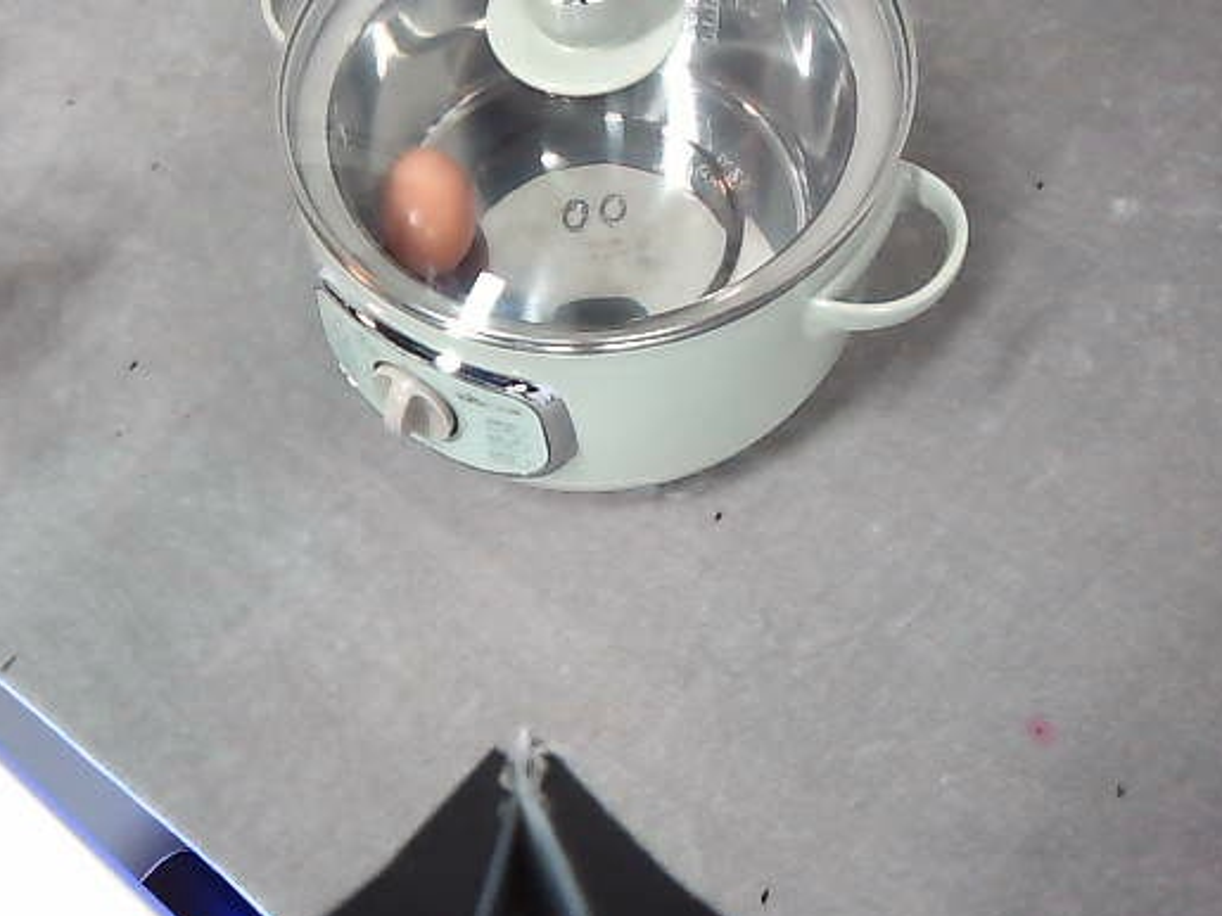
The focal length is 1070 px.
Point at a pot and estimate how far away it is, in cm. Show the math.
Pixel: (703, 392)
Endpoints: (312, 246), (969, 246)
Size in the image = 969 - 312 = 657 px
Actual size ≈ 23.9 cm
Distance from the camera = focal length · actual size / size in the image = 1070 · 23.9 / 657 = 38.9 cm
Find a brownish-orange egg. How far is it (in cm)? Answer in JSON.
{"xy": [430, 212], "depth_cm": 46.6}
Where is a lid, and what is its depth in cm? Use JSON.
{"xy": [750, 143], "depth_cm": 47.7}
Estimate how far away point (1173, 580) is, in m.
0.46
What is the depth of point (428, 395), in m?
0.41
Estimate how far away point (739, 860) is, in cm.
43.4
